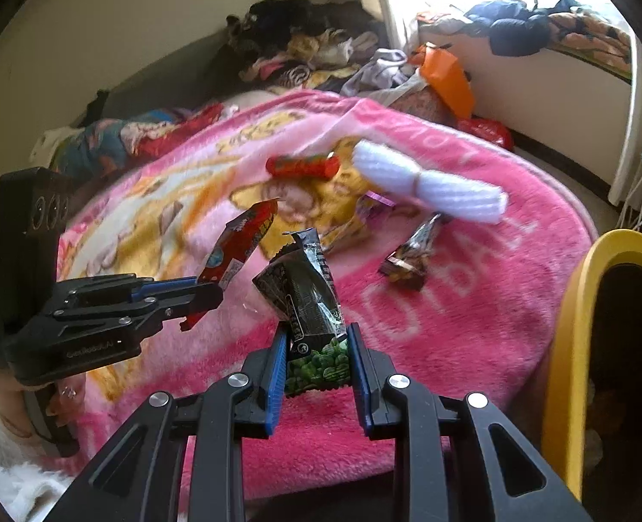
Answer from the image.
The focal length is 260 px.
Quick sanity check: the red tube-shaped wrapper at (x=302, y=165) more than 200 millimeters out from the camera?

Yes.

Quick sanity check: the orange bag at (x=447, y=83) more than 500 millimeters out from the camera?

Yes.

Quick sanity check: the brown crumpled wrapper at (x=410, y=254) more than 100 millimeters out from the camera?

Yes.

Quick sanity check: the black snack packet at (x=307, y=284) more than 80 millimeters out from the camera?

Yes.

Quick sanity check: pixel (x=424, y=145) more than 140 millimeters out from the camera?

Yes.

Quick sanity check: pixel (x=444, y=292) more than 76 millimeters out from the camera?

Yes.

